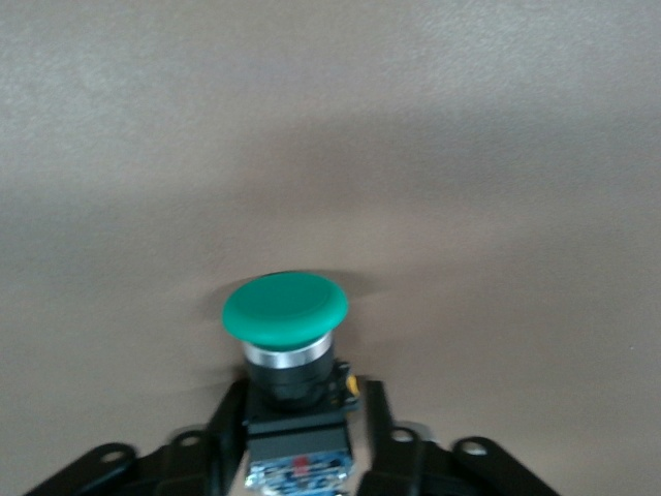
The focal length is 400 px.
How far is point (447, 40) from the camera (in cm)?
12.4
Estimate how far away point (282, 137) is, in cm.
12.7
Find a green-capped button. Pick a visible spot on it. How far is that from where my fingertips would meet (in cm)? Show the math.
Where the fingertips would meet: pixel (308, 403), depth ≈ 16.4 cm
Green-capped button: pixel (283, 310), depth ≈ 11.8 cm
Forward = object depth − fingertip depth = 11.8 − 16.4 = -4.6 cm
Right of the fingertips ≈ -0.4 cm
Down from the fingertips ≈ -4.5 cm
Total distance = √(forward² + right² + down²) = √((-4.6)² + (-0.4)² + (-4.5)²) = 6.4 cm
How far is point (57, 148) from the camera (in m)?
0.120
